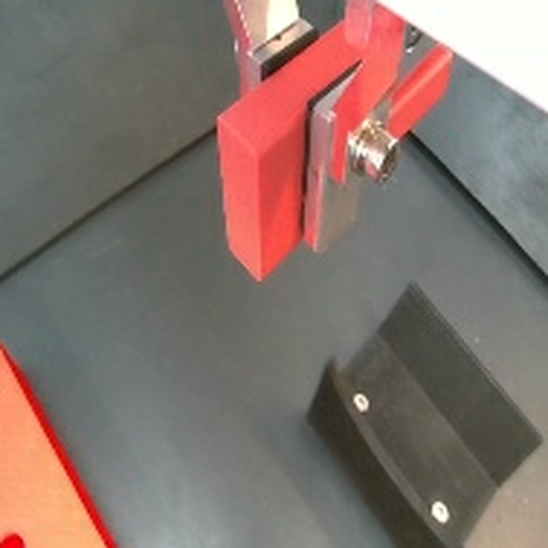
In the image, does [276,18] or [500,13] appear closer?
[500,13]

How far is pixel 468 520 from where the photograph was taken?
12.07 inches

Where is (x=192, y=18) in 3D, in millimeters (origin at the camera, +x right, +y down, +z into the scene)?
(-71, -167, 398)

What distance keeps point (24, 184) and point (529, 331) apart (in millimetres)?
416

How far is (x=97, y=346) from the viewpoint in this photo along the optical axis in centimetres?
33.8

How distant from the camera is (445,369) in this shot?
33.2 centimetres

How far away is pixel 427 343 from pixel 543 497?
11.7 cm

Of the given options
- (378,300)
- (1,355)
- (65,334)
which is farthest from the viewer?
(378,300)

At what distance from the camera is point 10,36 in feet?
1.076

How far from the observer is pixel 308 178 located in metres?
0.127

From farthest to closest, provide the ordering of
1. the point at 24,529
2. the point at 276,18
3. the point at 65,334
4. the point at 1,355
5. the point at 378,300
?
1. the point at 378,300
2. the point at 65,334
3. the point at 1,355
4. the point at 24,529
5. the point at 276,18

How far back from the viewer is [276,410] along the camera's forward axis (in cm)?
33.2

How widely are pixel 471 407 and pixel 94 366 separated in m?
0.275

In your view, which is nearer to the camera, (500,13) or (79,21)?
(500,13)

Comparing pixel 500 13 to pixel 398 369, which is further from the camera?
pixel 398 369

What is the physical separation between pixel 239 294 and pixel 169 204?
8.9cm

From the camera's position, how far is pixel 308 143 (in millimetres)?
124

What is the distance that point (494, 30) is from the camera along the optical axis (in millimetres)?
71

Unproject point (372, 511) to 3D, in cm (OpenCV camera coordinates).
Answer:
(6.8, 12.3, 31.0)

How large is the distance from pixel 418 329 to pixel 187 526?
19.6 centimetres

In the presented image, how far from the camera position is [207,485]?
0.306 m

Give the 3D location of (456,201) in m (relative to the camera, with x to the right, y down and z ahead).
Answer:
(0.172, -0.051, 0.428)

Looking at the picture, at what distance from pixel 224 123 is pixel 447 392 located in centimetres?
27.5
